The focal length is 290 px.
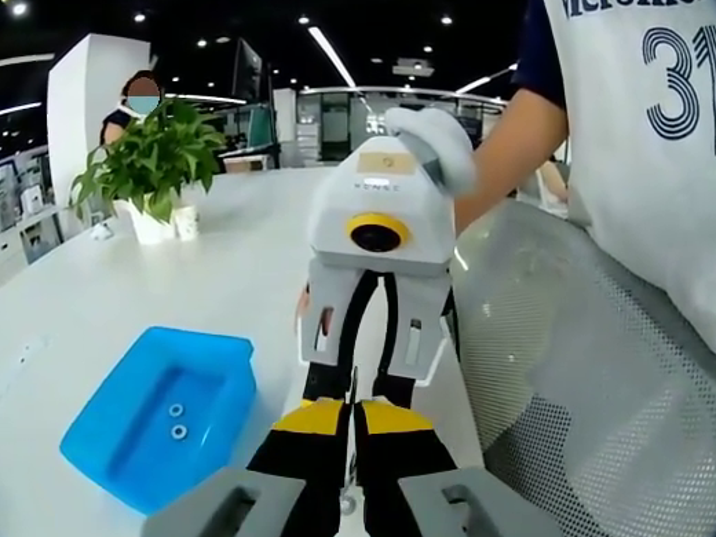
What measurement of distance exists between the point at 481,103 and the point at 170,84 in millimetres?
5819

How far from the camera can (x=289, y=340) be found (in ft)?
1.015

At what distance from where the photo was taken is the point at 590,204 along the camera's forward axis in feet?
0.647

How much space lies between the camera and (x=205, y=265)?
48.0 centimetres

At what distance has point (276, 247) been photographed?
0.550 meters

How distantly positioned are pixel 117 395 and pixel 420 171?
285 millimetres

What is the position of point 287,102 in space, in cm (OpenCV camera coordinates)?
(-131.1, -312.3, 472.9)

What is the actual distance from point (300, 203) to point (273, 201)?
103 millimetres

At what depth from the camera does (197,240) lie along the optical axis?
594 mm

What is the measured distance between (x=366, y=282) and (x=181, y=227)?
594 mm

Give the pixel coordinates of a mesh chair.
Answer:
[592,393]

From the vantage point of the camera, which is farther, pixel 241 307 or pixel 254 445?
pixel 241 307

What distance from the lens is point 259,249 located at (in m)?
0.539

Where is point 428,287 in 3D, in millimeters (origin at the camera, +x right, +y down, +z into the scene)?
(41, 11, 166)

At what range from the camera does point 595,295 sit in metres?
0.195

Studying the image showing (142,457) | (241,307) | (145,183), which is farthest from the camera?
(145,183)

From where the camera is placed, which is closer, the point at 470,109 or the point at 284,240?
the point at 284,240

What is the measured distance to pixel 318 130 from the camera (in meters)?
5.003
